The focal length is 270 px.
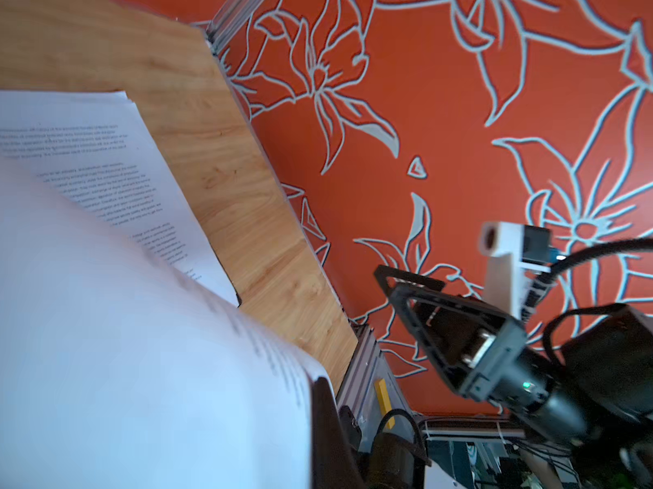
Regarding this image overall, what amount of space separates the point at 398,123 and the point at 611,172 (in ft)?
1.09

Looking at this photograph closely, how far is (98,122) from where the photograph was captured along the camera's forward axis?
31.0cm

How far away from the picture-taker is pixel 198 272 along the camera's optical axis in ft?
1.19

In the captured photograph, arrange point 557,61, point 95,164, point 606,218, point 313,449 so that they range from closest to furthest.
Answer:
point 313,449, point 95,164, point 557,61, point 606,218

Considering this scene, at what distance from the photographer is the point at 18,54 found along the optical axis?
0.870 ft

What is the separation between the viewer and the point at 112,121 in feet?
1.06

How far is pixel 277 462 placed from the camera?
0.06 meters

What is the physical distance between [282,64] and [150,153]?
13.95 inches

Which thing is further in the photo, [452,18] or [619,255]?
[619,255]

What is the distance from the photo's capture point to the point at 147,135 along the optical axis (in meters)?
0.36

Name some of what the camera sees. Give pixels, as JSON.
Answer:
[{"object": "held sheet", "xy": [82, 338]}]

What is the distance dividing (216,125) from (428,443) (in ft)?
2.86

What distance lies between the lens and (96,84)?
324 mm

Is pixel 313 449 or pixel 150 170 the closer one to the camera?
pixel 313 449

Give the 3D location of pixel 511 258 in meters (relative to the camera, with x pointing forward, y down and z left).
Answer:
(0.244, 0.011, -0.156)

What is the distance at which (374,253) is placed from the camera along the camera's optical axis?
64.5 cm

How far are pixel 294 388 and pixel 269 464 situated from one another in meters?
0.02

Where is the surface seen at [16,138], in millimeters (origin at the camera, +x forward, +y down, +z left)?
(243, -95, 299)
